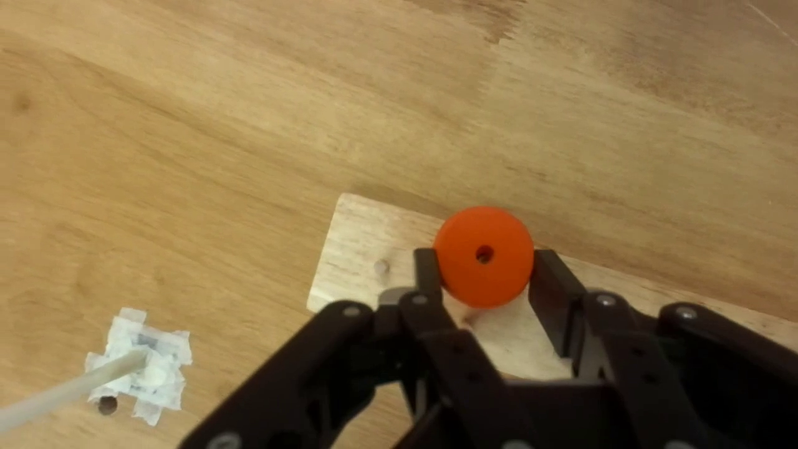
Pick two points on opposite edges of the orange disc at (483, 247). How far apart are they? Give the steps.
Actual span ≈ 3.6 cm
Edges: (473, 207), (498, 305)
Apparent span = √((498 - 473)² + (305 - 207)²) = 101 px
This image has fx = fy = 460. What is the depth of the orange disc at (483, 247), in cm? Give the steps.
Depth = focal length · actual span / apparent span = 460 · 3.6 / 101 = 16.4 cm
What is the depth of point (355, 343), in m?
0.110
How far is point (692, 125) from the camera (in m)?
0.205
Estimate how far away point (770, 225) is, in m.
0.200
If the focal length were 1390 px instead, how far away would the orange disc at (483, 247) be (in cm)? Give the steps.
Depth = focal length · actual span / apparent span = 1390 · 3.6 / 101 = 49.5 cm
